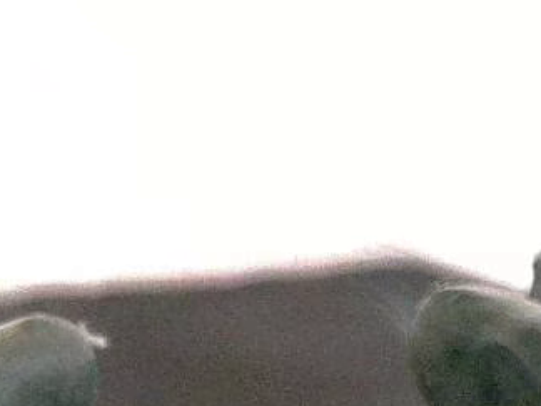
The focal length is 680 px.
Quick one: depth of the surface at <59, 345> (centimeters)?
9.2 cm
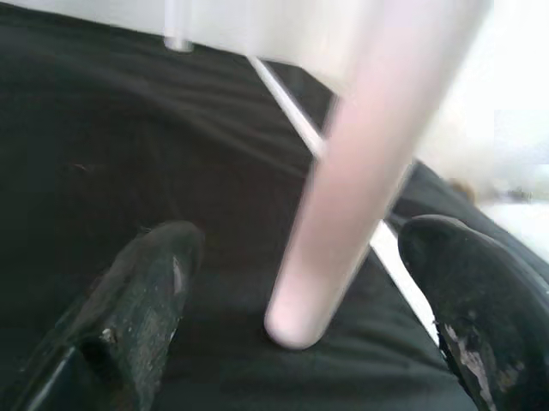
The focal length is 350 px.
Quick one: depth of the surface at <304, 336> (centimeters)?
15.7 cm
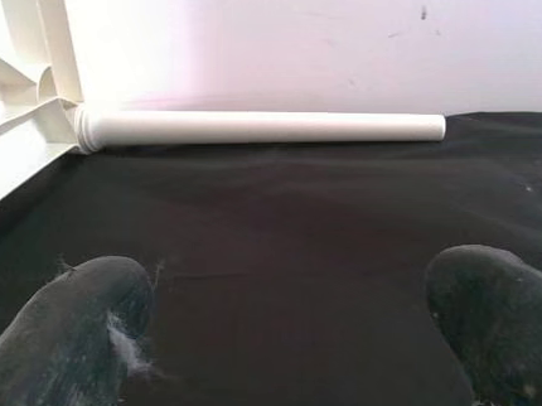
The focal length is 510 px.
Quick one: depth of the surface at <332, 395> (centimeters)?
23.9 cm
